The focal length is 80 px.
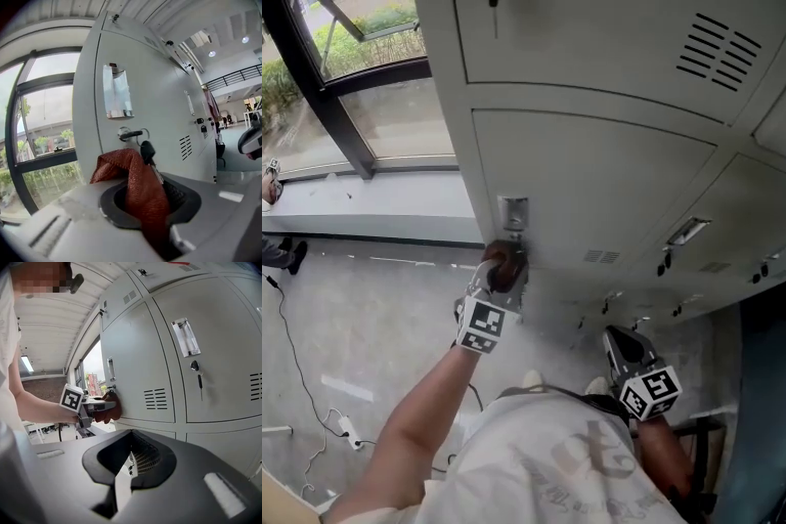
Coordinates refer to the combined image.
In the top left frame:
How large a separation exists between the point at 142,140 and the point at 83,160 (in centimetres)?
8.7

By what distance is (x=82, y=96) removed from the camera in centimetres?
9.5

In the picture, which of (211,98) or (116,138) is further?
(211,98)

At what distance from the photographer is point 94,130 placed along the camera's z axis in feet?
0.32

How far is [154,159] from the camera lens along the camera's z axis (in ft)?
0.42

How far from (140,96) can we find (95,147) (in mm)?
114

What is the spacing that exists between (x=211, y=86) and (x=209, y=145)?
6.16m

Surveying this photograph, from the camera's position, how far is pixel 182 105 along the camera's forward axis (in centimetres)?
20.9

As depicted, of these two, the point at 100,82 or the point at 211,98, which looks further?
the point at 211,98

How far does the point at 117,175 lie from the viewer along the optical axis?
8.9 centimetres

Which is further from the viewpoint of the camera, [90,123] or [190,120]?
[190,120]

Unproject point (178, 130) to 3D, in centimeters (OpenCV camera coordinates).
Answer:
(12.3, -0.1, 17.6)

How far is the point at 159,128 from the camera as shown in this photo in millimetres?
147

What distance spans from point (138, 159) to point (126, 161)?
0.01m

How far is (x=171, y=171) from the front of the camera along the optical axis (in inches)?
5.63

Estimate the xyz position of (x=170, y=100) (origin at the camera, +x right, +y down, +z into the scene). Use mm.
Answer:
(103, -83, 181)

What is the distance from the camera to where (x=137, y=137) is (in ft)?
0.40
